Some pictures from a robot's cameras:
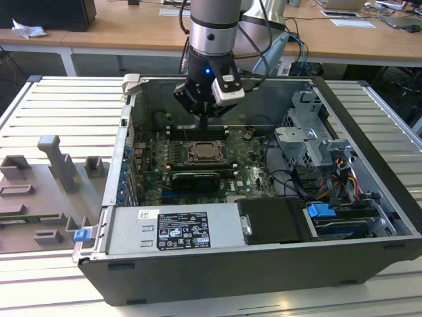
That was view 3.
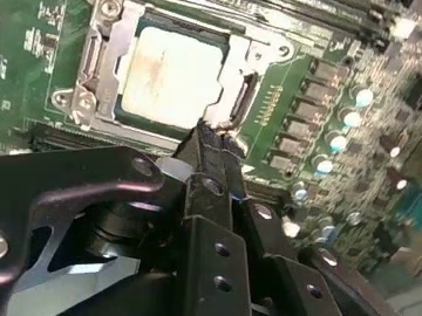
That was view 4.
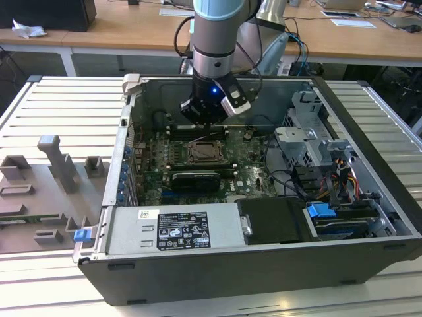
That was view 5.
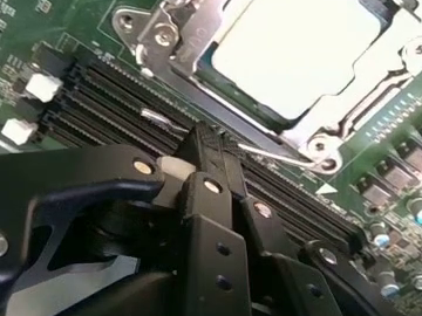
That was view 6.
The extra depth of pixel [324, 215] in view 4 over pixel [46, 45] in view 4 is 6.3 cm.
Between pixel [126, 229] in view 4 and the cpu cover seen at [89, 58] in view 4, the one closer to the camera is pixel [126, 229] in view 4.
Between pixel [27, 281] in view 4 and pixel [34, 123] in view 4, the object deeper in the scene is pixel [34, 123] in view 4.
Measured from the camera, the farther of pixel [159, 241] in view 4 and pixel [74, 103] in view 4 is pixel [74, 103] in view 4.
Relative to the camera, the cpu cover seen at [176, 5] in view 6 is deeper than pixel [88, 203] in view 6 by 5.2 cm.
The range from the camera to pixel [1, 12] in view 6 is 15.3 cm.
